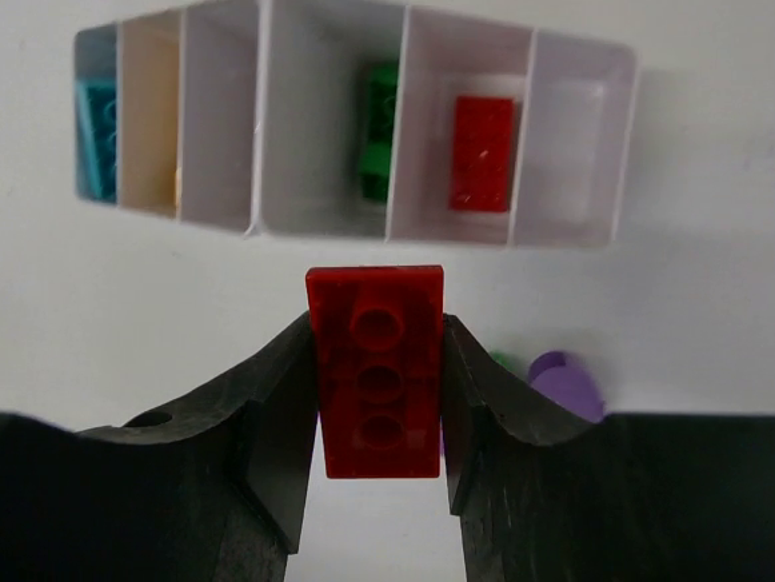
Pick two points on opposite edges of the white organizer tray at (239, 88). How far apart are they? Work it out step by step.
True span: about 24.6 cm
Edge pixels: (117, 103), (629, 125)
Span in pixels = sqrt((629 - 117)^2 + (125 - 103)^2) = 512 px
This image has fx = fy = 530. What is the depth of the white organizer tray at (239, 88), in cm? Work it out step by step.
Depth = focal length * true span / span in pixels = 530 * 24.6 / 512 = 25.5 cm
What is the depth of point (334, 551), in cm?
37.1
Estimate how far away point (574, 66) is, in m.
0.263
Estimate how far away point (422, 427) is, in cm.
13.1
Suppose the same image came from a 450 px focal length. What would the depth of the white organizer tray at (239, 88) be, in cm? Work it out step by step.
Depth = focal length * true span / span in pixels = 450 * 24.6 / 512 = 21.6 cm
